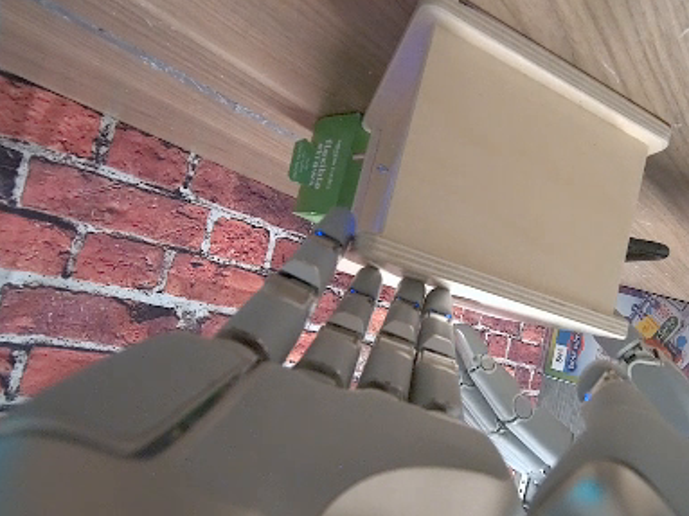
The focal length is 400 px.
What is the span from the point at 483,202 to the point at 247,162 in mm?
464

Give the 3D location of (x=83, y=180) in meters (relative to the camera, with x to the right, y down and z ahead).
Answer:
(-0.303, -0.082, 0.579)

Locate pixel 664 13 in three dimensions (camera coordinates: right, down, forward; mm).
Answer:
(118, -85, 132)

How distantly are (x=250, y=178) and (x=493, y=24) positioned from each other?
0.546 metres

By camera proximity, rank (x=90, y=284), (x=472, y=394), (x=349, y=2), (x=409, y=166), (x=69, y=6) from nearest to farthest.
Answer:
(x=409, y=166), (x=349, y=2), (x=472, y=394), (x=69, y=6), (x=90, y=284)

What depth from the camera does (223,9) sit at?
25.3 cm

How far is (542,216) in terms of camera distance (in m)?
0.176

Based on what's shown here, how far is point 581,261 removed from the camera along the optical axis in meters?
0.179

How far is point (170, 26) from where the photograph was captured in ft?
0.972

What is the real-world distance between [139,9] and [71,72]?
0.220 metres

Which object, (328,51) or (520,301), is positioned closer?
(520,301)

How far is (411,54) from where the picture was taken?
185mm

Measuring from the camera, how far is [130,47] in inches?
13.91

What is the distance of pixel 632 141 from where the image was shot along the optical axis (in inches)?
7.24

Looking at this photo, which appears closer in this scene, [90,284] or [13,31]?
[13,31]

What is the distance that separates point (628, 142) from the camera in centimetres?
18.3

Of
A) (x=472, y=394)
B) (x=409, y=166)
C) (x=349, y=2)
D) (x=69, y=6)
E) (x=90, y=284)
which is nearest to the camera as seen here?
(x=409, y=166)

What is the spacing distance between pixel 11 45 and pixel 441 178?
450mm

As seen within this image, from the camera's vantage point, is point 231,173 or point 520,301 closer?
point 520,301

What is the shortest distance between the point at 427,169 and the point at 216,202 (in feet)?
1.759

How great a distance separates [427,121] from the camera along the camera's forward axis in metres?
0.169

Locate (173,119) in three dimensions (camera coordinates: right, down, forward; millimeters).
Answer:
(-176, -136, 501)

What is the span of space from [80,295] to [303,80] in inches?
17.63
